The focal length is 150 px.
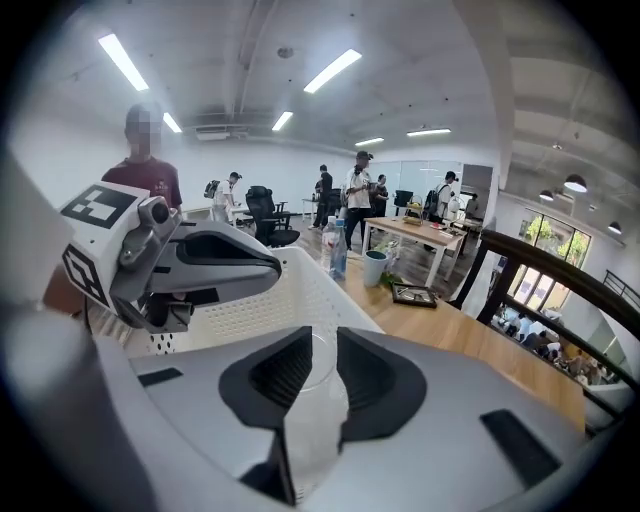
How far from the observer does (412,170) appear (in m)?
4.04

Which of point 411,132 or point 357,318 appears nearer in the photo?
point 357,318

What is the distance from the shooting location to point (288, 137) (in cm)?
402.4

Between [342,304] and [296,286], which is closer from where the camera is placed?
[342,304]

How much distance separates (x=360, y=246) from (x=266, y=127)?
4.41 metres

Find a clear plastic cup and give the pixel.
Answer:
[315,399]

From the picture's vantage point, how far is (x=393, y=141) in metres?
4.27

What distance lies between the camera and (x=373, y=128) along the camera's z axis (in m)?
4.11

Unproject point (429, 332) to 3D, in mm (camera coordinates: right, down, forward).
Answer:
(296, 223, 345)

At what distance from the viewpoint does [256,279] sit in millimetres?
111

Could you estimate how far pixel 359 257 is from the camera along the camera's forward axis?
78.6 centimetres

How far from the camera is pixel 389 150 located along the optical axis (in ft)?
14.69

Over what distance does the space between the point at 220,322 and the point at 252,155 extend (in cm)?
521.7

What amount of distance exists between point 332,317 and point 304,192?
17.150ft

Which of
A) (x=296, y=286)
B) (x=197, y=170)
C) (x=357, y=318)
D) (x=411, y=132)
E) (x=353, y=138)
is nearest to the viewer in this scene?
(x=357, y=318)

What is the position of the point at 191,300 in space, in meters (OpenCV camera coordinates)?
(-0.102, 0.037, 0.093)

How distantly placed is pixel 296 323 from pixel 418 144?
18.926 ft

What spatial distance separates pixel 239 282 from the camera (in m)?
0.10
